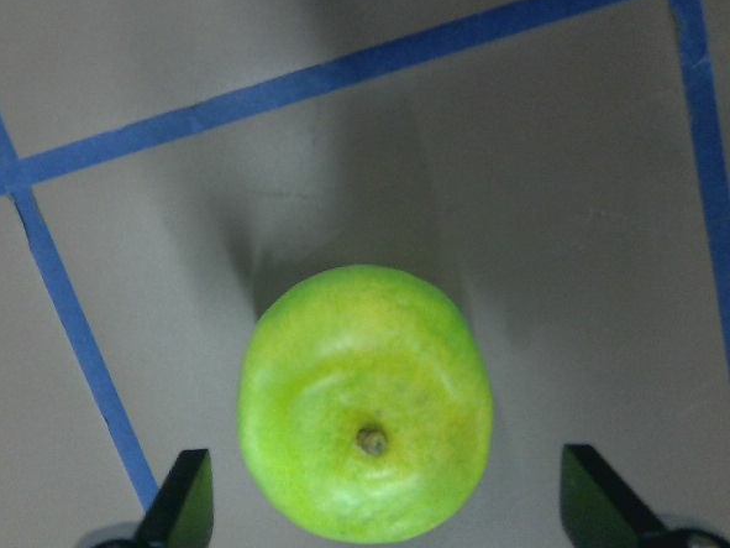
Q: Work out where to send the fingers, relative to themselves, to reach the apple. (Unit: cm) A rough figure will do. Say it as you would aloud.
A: Zero centimetres to the left, two centimetres up, one centimetre back
